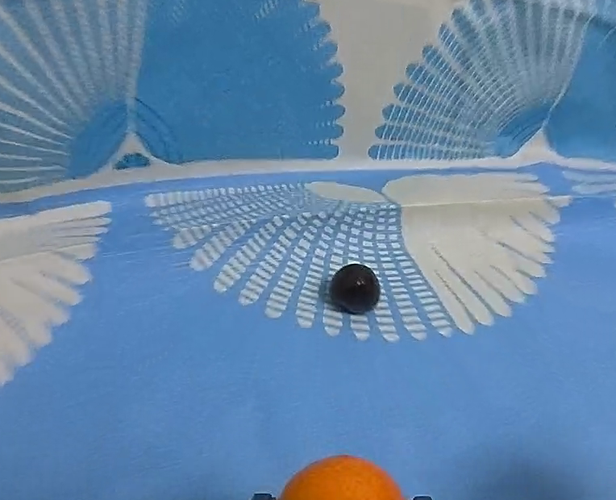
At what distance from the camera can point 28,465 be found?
0.778ft

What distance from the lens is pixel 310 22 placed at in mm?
343

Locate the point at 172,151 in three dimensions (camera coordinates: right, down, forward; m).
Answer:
(-0.084, -0.063, 0.362)

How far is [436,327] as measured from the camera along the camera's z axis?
1.040 feet

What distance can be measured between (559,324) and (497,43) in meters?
0.196

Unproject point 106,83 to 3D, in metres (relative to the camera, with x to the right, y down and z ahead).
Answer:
(-0.114, -0.099, 0.323)

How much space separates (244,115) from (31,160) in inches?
5.19

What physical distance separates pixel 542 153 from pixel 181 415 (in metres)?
0.337

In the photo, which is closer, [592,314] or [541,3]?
[592,314]

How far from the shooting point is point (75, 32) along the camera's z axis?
29.9cm

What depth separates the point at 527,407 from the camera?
0.938ft

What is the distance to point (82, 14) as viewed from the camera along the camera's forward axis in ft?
0.969

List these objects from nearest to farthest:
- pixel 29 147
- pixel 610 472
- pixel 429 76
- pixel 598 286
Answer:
pixel 610 472, pixel 29 147, pixel 598 286, pixel 429 76

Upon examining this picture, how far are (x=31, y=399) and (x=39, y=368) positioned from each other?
0.017 m

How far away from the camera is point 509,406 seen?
28.5cm

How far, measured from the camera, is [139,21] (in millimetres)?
310

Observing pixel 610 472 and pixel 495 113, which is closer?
pixel 610 472

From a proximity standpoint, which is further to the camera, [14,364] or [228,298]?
[228,298]

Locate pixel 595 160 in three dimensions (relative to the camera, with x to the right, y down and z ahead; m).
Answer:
(0.235, -0.082, 0.456)

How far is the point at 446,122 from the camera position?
407 millimetres

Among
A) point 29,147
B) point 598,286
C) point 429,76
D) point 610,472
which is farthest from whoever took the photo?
point 429,76

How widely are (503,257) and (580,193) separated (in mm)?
112

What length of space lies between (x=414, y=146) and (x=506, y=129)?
76 mm
